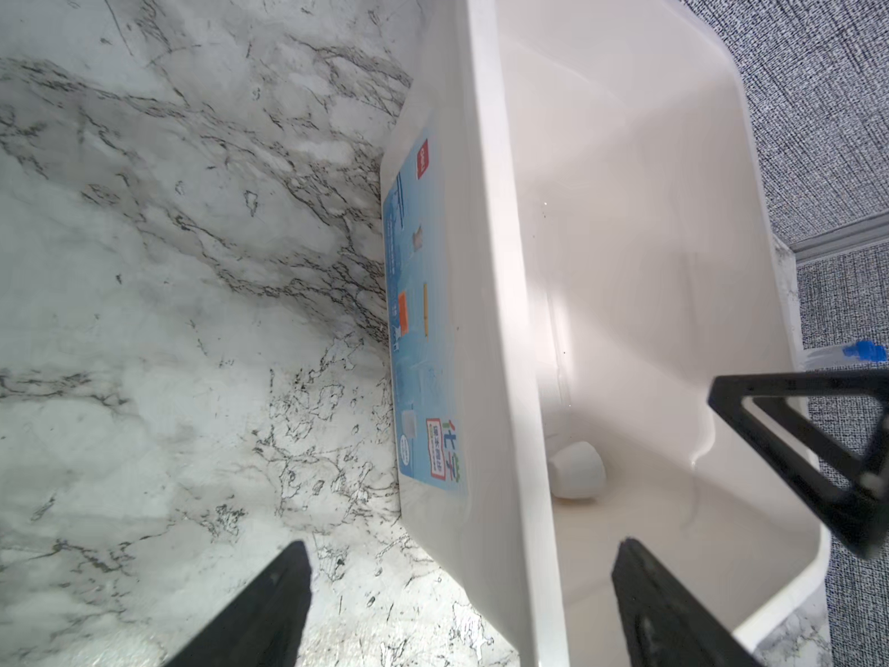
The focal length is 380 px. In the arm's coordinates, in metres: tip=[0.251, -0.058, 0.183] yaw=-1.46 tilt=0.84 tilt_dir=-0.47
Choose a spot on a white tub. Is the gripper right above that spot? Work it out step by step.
White tub: at (578, 106)
Spot straight below the gripper: (312, 483)
Offset right in the picture ≈ 0.153 m
Offset up in the picture ≈ 0.253 m
Picture right, in the arm's axes = (cos(yaw), sin(yaw)) = (cos(-1.46), sin(-1.46)) = (0.111, -0.994)
Picture up, in the arm's axes = (-sin(yaw), cos(yaw)) = (0.994, 0.111)
Move = offset right × picture right + offset up × picture up = 0.153 × (0.111, -0.994) + 0.253 × (0.994, 0.111) = (0.268, -0.124) m
New position = tip + move = (0.251, -0.058) + (0.268, -0.124) = (0.519, -0.182) m
Distance to move = √(0.268² + (-0.124)²) = 0.295 m
Lined up (within 0.02 m)? 0.295 ≥ 0.02, so no
